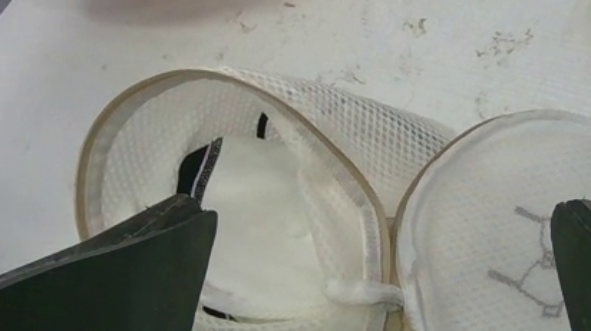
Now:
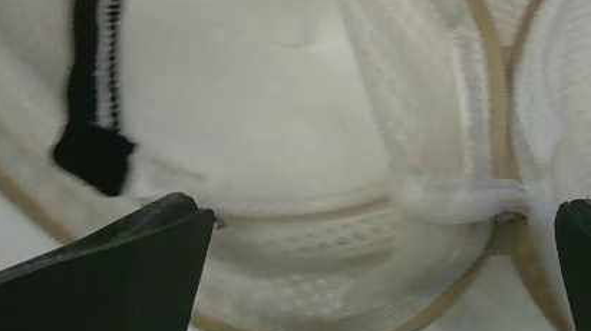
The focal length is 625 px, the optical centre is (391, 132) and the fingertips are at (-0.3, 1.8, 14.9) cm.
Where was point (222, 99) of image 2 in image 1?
[246, 257]
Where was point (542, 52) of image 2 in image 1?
[412, 218]
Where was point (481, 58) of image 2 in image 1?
[375, 221]
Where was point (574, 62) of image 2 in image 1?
[437, 224]
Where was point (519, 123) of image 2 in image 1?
[399, 257]
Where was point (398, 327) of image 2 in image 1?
out of view
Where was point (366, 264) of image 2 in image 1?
out of view
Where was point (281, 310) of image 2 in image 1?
out of view
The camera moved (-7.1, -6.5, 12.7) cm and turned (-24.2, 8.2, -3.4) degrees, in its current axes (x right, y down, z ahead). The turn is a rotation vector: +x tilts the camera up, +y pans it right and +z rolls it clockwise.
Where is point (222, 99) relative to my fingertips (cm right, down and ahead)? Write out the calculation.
In image 1: (246, 257)
Lens distortion: small
Without the rotation = (246, 257) rotated by (24.2, -8.2, 3.4) degrees = (145, -24)
Parallax in y = -24 - 99 = -123 px
Pixels from centre = -24 - 132 = -156 px
Depth = (focal length * move down - pixels from centre * move ahead) / parallax = (625 * (-6.5) - (-156) * 12.7) / (-123) = (-4062.5 - (-1981.2)) / (-123) = -2081.3 / (-123) = 16.9 cm
Right of the camera = (x - centre x) * depth / focal length = (222 - 391) * 16.9 / 625 = -4.6 cm
Down from the camera = (y - centre y) * depth / focal length = (99 - 132) * 16.9 / 625 = -0.9 cm
From the fingertips = (right, down, depth) - fingertips = (-4.6, -0.9, 16.9) - (-0.3, 1.8, 14.9) = (-4.3, -2.7, 2.0) cm
Between the fingers? no
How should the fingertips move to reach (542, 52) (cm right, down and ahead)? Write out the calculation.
In image 1: (412, 218)
Lens distortion: small
Without the rotation = (412, 218) rotated by (24.2, -8.2, 3.4) degrees = (323, -54)
Parallax in x = 323 - 542 = -219 px
Pixels from centre = 323 - 391 = -68 px
Depth = (focal length * move right - pixels from centre * move ahead) / parallax = (625 * (-7.1) - (-68) * 12.7) / (-219) = (-4437.5 - (-863.6)) / (-219) = -3573.9 / (-219) = 16.3 cm
Right of the camera = (x - centre x) * depth / focal length = (542 - 391) * 16.3 / 625 = 3.9 cm
Down from the camera = (y - centre y) * depth / focal length = (52 - 132) * 16.3 / 625 = -2.1 cm
From the fingertips = (right, down, depth) - fingertips = (3.9, -2.1, 16.3) - (-0.3, 1.8, 14.9) = (4.2, -3.9, 1.4) cm
Between the fingers? no
